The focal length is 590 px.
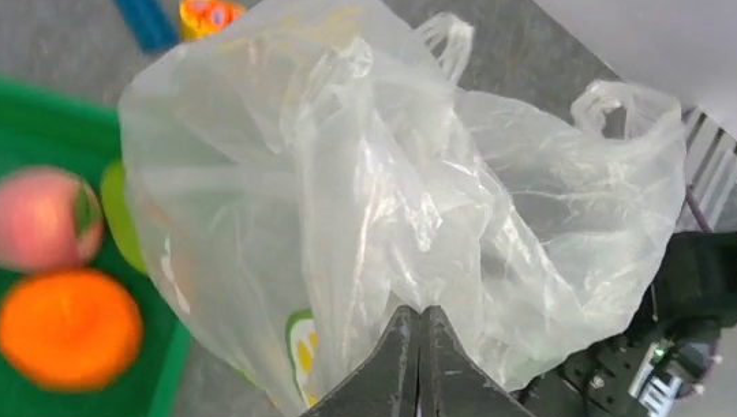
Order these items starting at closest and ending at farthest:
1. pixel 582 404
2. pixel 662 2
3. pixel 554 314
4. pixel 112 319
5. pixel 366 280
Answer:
pixel 366 280 < pixel 554 314 < pixel 112 319 < pixel 582 404 < pixel 662 2

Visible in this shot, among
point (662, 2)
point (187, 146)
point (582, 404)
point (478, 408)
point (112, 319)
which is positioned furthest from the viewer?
point (662, 2)

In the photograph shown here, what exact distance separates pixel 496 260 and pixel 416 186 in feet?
0.105

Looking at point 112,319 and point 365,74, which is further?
point 112,319

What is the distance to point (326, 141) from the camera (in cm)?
14.5

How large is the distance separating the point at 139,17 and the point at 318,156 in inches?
18.35

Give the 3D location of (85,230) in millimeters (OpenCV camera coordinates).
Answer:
(-189, 16, 417)

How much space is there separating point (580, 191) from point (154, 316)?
14.77 inches

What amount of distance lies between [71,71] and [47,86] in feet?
0.076

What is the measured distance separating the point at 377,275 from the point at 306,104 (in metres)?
0.046

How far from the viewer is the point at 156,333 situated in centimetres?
45.4

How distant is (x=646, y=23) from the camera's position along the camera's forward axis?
0.672m

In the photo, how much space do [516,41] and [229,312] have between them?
0.577 metres

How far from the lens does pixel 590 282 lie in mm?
165

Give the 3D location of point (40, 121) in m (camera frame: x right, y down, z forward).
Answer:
(-0.237, -0.062, 0.459)

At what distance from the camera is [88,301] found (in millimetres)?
399

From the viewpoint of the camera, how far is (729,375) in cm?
56.8

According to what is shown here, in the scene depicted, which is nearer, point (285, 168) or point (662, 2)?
point (285, 168)

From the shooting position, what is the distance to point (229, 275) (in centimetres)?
17.3

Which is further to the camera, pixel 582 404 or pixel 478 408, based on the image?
pixel 582 404

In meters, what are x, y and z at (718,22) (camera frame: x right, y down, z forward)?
(0.382, -0.204, 0.617)

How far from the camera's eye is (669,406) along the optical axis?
1.767 ft

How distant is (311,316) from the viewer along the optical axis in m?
0.145
